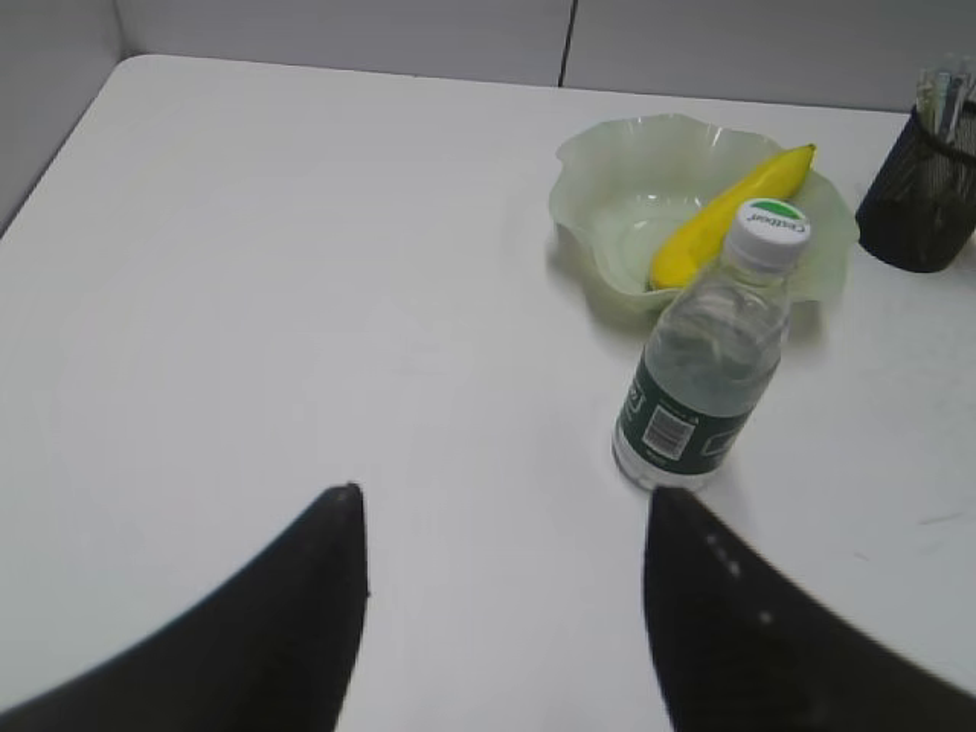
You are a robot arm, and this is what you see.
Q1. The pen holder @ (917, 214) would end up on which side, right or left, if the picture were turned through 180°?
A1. left

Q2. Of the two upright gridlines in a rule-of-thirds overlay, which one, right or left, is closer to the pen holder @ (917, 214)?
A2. right

